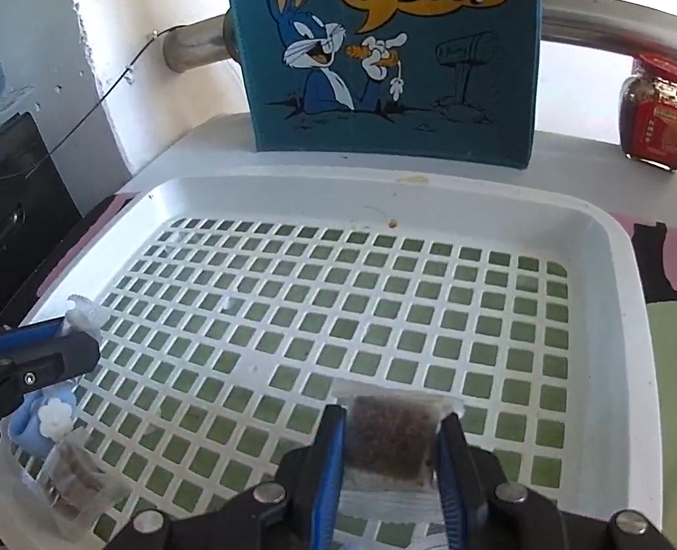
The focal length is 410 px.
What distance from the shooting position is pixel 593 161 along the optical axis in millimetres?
295

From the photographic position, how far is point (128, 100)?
0.40 metres

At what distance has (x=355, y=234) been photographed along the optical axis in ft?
0.75

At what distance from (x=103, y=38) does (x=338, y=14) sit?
0.899ft

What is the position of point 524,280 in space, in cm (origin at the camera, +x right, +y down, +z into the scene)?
(9.1, 0.1, 18.5)

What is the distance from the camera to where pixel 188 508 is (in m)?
0.13

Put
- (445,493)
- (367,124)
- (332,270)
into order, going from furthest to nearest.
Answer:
1. (367,124)
2. (332,270)
3. (445,493)

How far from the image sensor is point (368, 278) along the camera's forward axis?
0.20 metres

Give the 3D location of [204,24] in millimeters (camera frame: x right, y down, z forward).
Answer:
(-171, -305, 405)

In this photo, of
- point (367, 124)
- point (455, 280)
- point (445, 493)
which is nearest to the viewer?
point (445, 493)

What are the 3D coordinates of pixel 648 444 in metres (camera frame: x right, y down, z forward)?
(0.096, 0.052, 0.090)

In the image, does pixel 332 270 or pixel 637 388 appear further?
pixel 332 270

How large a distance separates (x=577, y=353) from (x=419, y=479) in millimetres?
98

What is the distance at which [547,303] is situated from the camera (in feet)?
0.56

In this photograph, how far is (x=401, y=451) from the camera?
0.10 metres

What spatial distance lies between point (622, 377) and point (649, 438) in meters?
0.03

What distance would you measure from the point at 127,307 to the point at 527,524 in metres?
0.23

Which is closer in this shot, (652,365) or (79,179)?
(652,365)

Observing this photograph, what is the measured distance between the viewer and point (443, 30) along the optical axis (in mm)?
262

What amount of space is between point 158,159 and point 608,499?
0.49 metres

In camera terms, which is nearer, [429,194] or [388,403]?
[388,403]

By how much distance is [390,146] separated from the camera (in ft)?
1.10

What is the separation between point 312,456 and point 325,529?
2.1 cm
